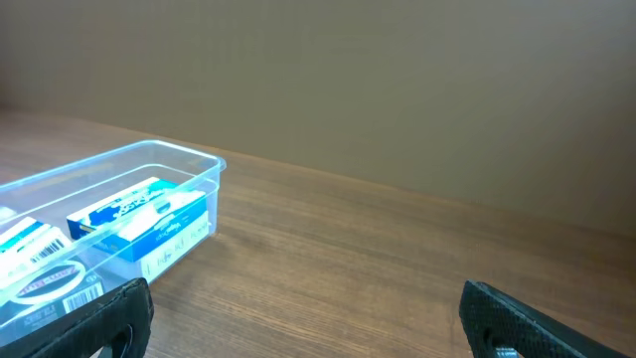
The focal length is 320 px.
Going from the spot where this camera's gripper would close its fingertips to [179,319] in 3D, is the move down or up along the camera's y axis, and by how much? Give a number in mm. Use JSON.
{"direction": "down", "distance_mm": 99}

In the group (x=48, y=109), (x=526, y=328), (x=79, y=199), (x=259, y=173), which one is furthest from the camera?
(x=48, y=109)

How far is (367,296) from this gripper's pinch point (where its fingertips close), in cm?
28.6

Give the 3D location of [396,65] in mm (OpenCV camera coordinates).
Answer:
(133, -185, 527)

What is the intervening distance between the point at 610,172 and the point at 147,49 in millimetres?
850

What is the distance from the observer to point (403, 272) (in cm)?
40.1

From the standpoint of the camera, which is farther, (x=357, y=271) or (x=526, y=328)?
(x=357, y=271)

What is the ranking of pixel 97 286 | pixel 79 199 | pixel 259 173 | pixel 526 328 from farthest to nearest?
1. pixel 259 173
2. pixel 79 199
3. pixel 97 286
4. pixel 526 328

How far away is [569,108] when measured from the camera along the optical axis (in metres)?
0.488

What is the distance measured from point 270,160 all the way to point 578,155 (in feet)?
1.765

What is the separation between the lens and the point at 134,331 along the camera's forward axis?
0.279ft

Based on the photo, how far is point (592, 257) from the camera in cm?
48.4

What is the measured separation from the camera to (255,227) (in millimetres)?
452

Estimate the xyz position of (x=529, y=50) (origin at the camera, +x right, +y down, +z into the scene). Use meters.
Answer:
(0.314, -0.187, 0.468)

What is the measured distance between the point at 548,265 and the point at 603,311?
0.082m

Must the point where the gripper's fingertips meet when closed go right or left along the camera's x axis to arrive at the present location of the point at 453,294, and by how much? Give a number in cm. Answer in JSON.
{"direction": "right", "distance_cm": 16.3}

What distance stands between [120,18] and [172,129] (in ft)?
0.753

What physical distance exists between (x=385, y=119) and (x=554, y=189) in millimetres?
311

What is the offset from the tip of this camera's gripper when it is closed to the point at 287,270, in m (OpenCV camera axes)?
(-0.032, 0.075, 0.285)

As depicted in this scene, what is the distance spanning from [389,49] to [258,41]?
8.93 inches

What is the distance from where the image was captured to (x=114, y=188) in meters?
0.394

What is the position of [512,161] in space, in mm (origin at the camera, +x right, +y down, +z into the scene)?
(335, -28, 544)

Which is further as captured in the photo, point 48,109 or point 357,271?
point 48,109

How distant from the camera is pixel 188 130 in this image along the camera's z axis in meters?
0.692

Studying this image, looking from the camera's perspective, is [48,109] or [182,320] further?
[48,109]

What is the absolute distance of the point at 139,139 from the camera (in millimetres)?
686

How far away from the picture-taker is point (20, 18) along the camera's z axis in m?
0.678
